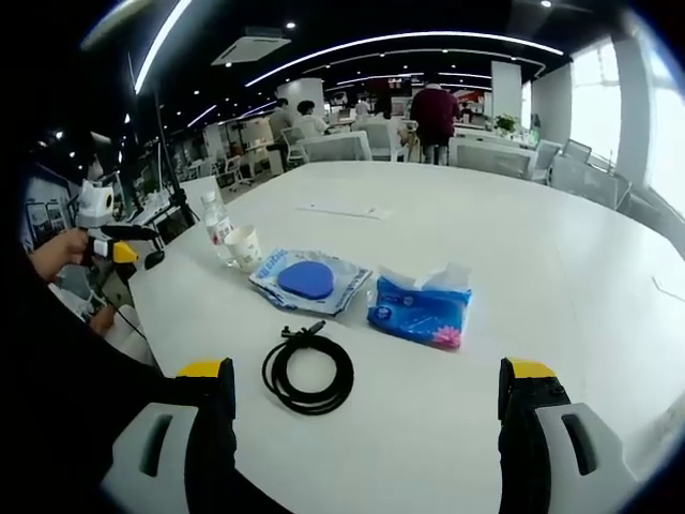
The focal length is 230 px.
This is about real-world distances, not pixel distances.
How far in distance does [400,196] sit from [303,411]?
0.64m

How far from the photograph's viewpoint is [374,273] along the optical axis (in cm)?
41.2

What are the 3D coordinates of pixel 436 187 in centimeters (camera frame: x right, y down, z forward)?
(26.4, -25.9, 73.6)

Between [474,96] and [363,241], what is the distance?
18.698ft

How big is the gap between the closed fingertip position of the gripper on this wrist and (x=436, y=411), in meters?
0.16

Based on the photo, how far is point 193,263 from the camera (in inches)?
20.53

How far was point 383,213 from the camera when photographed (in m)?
0.60

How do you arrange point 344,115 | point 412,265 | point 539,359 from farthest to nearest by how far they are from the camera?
1. point 344,115
2. point 412,265
3. point 539,359

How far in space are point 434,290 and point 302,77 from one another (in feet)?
21.24

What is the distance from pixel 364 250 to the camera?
0.48 metres

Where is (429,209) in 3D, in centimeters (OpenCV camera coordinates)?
(19.2, -14.6, 60.3)

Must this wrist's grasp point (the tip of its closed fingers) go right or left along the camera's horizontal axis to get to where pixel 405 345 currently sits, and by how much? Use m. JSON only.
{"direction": "right", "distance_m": 0.048}

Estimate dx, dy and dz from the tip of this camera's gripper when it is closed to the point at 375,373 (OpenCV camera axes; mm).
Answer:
(7, 85, 133)

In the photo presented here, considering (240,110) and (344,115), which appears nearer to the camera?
(344,115)

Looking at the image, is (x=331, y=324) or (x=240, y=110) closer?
(x=331, y=324)

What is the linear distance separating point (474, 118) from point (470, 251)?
5.48 meters

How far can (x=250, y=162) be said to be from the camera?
4.15 metres

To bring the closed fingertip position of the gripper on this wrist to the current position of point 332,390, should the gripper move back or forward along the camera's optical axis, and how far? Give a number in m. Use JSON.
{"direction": "forward", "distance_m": 0.116}

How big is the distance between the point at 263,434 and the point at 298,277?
0.28 m

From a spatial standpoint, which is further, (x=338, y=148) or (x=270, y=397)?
(x=338, y=148)

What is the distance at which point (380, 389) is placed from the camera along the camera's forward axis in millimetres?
242

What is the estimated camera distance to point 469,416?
195mm

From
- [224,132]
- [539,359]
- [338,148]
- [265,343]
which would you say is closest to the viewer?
[539,359]

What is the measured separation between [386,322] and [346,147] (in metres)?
1.16

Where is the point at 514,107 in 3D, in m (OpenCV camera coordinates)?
(3.313, -3.331, 3.186)

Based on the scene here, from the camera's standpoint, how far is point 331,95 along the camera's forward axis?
9.946ft

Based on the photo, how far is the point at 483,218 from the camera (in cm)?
53.3
